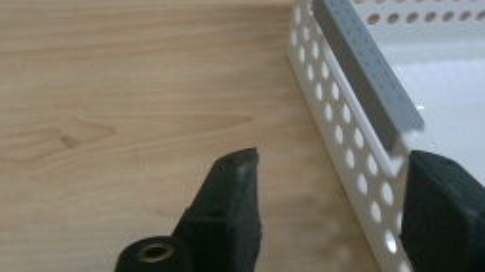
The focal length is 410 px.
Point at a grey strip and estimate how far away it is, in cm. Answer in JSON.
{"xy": [385, 101], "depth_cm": 13.7}
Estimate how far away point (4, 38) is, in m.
0.23
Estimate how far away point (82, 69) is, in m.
0.23
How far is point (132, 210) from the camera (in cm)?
18.7
